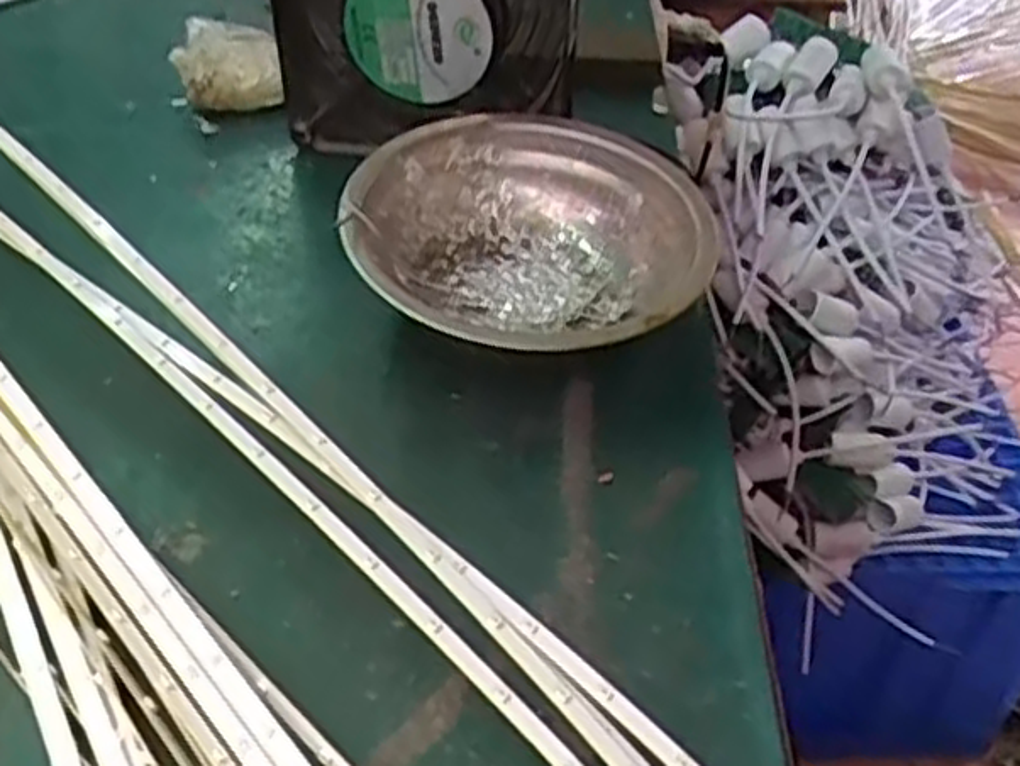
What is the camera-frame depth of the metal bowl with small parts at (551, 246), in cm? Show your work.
Edge pixels: (336, 213), (718, 260)
Actual size across the line of sight ≈ 13.9 cm
Apparent size = √((718 − 336)² + (260 − 213)²) = 385 px
Focal length ≈ 1080 px
Distance from the camera = focal length × actual size / apparent size = 1080 × 13.9 / 385 = 39.0 cm
